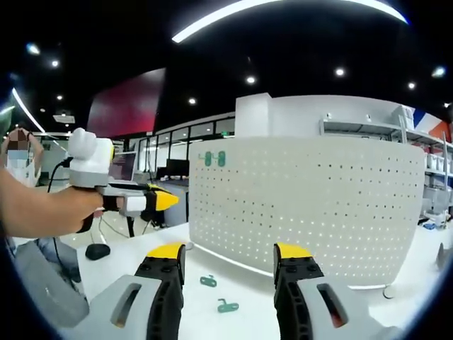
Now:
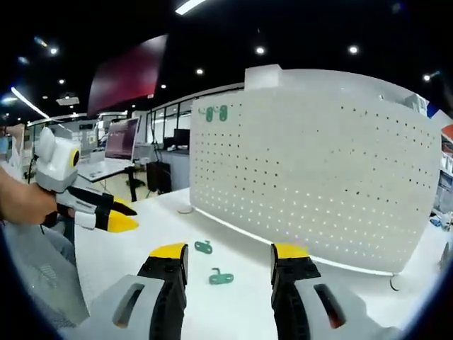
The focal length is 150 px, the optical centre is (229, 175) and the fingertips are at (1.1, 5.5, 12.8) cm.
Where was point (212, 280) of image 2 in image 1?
[219, 309]
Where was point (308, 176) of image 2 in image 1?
[301, 210]
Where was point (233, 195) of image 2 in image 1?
[233, 233]
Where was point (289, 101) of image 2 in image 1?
[283, 149]
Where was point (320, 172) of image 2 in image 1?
[312, 205]
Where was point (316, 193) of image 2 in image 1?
[309, 219]
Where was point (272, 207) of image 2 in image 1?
[269, 238]
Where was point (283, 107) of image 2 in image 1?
[277, 154]
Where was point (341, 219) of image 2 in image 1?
[333, 240]
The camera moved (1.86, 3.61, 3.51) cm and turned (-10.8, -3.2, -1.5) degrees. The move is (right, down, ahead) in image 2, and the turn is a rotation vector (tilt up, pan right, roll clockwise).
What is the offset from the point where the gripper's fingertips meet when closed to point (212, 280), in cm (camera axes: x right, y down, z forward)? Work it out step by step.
In image 1: (219, 309)
Lens distortion: too large to triangulate
Estimated depth: about 21.3 cm
Right of the camera: about -2.9 cm
Down from the camera: about 18.3 cm
From the fingertips = (right, down, depth) - fingertips = (-2.9, 18.3, 21.3) - (1.1, 5.5, 12.8) = (-4.0, 12.8, 8.5) cm
Is that point where the fingertips would close? no
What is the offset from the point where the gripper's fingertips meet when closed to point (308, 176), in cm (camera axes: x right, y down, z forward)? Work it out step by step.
In image 1: (301, 210)
Lens distortion: too large to triangulate
Estimated depth: about 26.4 cm
Right of the camera: about 15.6 cm
Down from the camera: about 0.2 cm
From the fingertips = (right, down, depth) - fingertips = (15.6, 0.2, 26.4) - (1.1, 5.5, 12.8) = (14.5, -5.3, 13.6) cm
Is that point where the fingertips would close? no
